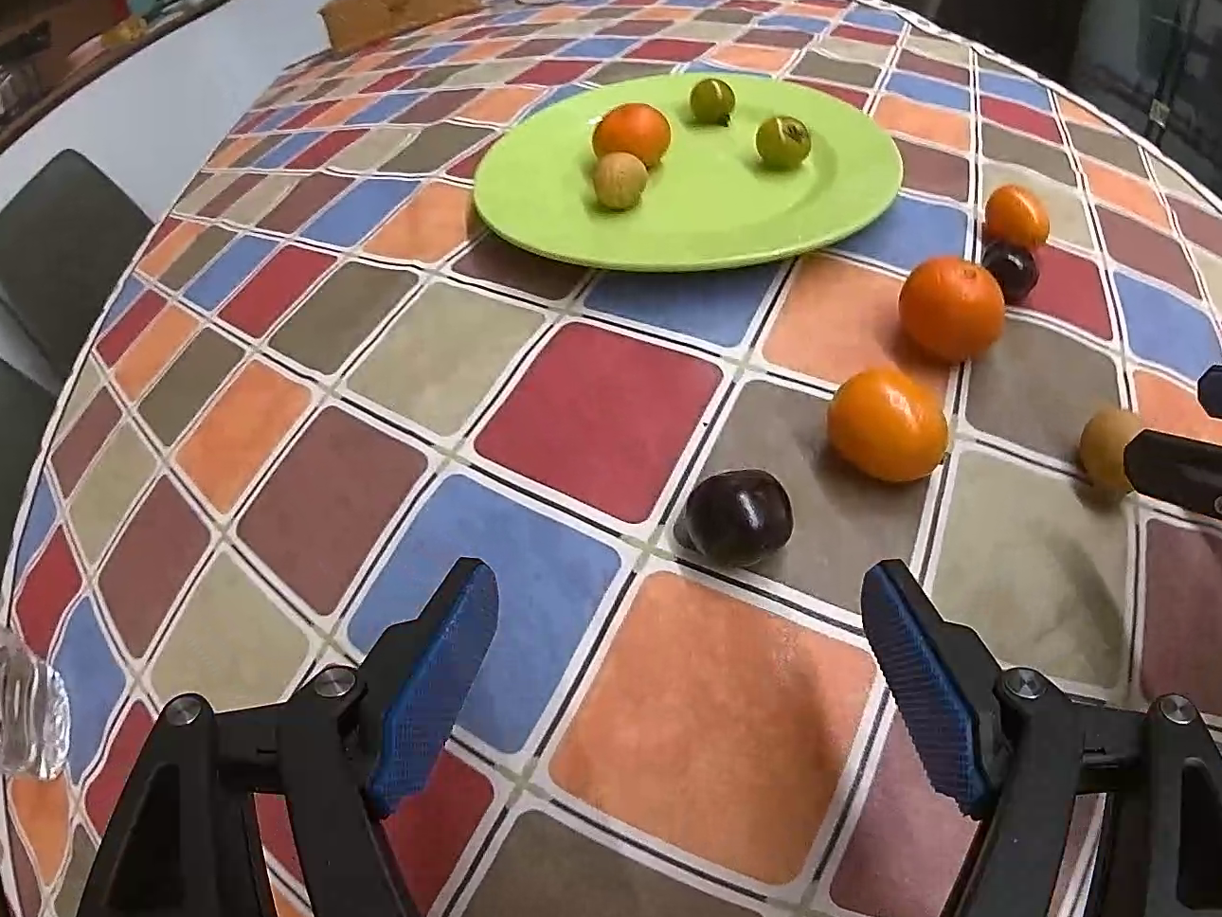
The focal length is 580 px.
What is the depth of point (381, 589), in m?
0.161
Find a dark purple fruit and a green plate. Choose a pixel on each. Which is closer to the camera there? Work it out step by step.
Dark purple fruit: pixel (735, 520), depth ≈ 14.9 cm
Green plate: pixel (714, 207), depth ≈ 26.6 cm
Comparison: 14.9 < 26.6
Closer to the camera: dark purple fruit
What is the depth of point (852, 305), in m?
0.225
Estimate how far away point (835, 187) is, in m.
0.262
